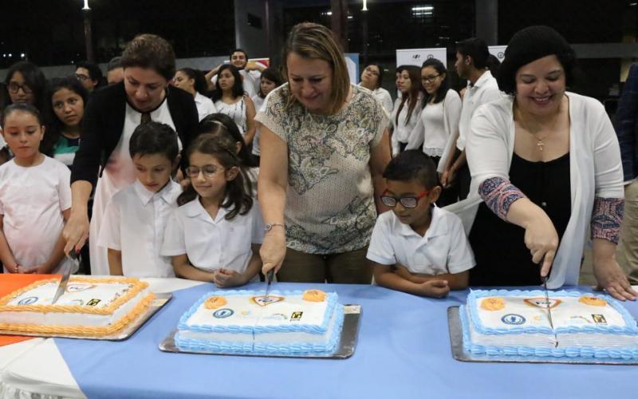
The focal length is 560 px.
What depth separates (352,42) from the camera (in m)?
7.20

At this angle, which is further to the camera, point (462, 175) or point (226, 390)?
point (462, 175)

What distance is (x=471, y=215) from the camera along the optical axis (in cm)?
166

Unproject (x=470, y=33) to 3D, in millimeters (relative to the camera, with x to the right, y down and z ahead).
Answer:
(2035, -2217, 7504)

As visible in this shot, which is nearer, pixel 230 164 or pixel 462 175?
pixel 230 164

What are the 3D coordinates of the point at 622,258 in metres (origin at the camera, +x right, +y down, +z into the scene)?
(1.40, 0.27, 2.58)

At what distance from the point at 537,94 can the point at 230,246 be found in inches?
41.2

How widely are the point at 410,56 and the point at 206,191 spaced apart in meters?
5.10

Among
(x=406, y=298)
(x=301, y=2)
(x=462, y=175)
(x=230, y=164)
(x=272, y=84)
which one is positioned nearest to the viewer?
(x=406, y=298)

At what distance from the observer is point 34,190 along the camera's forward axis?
2281 millimetres

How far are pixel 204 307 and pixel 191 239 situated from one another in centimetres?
53

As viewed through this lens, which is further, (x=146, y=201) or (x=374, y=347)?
(x=146, y=201)

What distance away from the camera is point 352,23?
7.35 meters

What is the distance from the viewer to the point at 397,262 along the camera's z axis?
1678 mm

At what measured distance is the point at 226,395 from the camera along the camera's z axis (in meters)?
1.06

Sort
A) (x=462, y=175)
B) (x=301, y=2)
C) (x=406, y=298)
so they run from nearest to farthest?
1. (x=406, y=298)
2. (x=462, y=175)
3. (x=301, y=2)

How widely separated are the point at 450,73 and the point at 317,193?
19.2 feet

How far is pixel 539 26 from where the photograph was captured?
144 centimetres

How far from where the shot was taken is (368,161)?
5.94ft

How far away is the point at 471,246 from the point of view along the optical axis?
67.0 inches

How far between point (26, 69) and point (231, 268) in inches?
73.5

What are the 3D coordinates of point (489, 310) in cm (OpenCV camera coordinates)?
(39, 25, 128)

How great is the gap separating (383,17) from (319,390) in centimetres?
710
